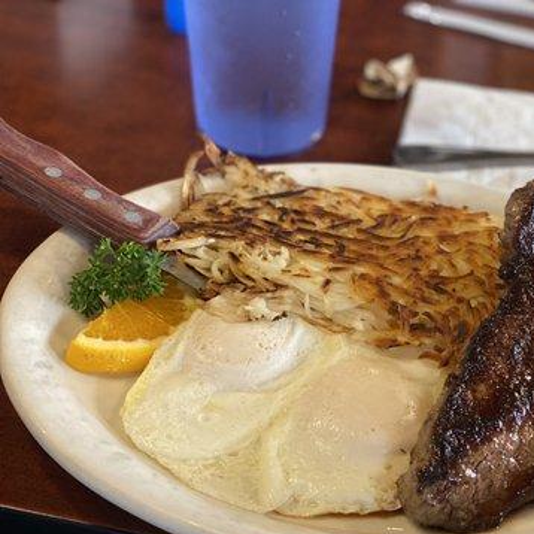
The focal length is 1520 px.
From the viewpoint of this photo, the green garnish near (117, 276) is 61.7 centimetres away.
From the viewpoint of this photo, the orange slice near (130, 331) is 61.7 centimetres away.
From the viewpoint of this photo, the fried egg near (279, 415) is 58.4 centimetres away.
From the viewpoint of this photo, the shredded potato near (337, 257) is 64.2 centimetres away.
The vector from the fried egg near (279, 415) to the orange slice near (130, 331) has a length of 7.8 centimetres.
